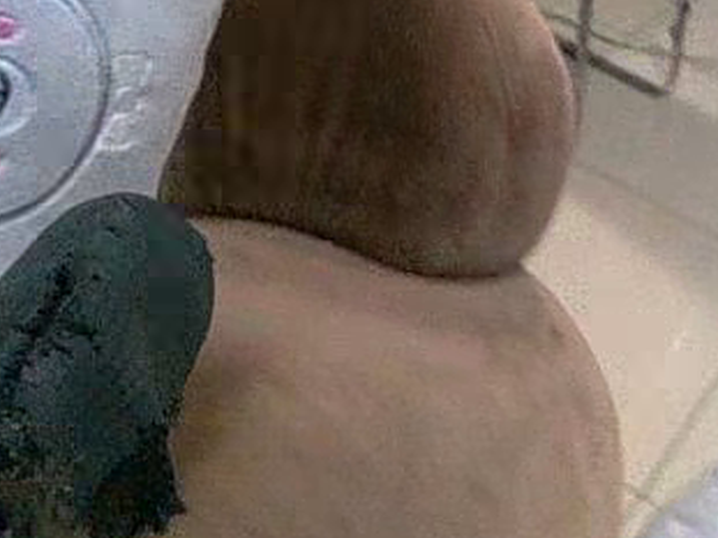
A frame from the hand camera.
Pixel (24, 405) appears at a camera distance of 2.7 inches.
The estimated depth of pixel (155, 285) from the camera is 3.5 inches.
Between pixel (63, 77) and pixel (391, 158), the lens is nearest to pixel (63, 77).
